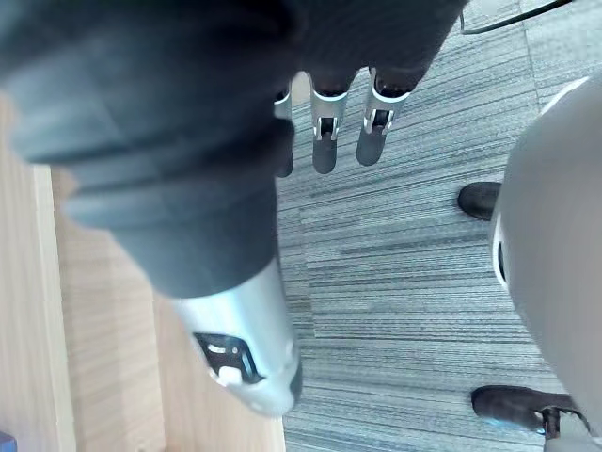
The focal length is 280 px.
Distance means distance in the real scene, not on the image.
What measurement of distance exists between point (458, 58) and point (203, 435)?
102.5cm

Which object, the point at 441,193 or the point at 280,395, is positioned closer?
the point at 280,395

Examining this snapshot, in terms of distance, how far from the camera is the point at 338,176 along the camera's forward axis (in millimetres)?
652

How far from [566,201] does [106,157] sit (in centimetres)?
19.1

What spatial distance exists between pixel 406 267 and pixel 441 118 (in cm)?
30.0

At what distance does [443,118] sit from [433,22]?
1.930ft

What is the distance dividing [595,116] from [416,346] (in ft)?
1.767

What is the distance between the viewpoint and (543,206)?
0.154m

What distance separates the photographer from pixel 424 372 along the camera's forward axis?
572 millimetres

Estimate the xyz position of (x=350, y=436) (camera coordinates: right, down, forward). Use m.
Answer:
(0.131, 0.452, 0.642)

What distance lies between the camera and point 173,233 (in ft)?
0.135

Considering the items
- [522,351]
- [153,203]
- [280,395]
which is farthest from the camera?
[522,351]

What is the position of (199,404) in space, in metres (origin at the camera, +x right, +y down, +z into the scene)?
(-0.240, 0.437, 0.740)

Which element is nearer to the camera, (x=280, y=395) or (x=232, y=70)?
(x=232, y=70)

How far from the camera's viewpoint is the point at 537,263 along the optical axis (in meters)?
0.158

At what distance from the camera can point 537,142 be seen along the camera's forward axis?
0.167 metres

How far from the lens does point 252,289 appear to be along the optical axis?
0.172 ft

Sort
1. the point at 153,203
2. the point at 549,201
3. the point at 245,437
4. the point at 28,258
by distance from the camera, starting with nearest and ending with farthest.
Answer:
the point at 153,203
the point at 549,201
the point at 28,258
the point at 245,437

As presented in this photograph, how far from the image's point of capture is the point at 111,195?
0.040 meters

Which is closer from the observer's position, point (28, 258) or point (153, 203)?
point (153, 203)

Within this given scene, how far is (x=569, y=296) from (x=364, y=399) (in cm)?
59.2

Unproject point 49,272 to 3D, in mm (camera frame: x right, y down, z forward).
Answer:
(-295, 45, 345)

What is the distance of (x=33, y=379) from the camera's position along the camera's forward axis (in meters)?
0.352
